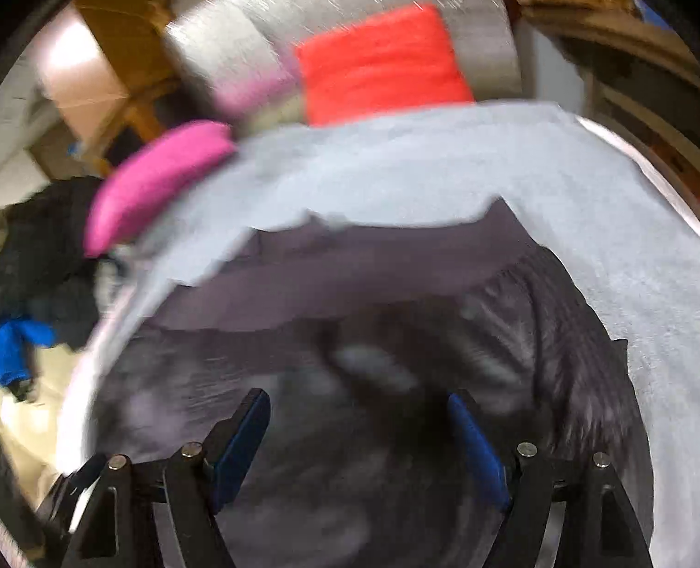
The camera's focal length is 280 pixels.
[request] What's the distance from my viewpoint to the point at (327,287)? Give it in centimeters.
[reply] 22.3
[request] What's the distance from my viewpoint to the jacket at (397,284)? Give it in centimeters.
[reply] 20.2
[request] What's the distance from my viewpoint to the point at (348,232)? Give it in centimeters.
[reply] 26.2
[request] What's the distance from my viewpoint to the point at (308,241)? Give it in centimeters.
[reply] 27.9
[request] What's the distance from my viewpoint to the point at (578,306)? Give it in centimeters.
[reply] 13.2
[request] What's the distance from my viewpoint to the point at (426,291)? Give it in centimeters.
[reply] 18.7
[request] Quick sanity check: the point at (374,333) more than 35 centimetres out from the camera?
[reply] No.
